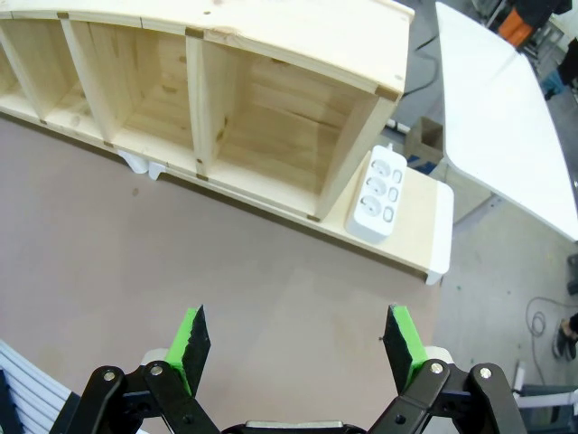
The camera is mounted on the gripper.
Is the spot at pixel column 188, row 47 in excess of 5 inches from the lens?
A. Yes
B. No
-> A
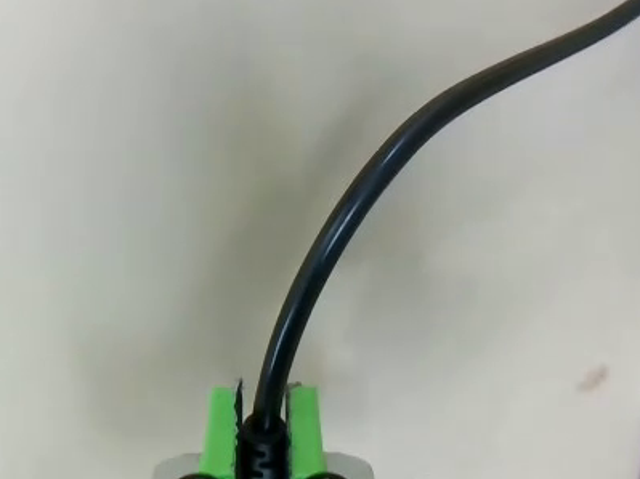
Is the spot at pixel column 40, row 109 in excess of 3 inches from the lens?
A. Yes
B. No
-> A
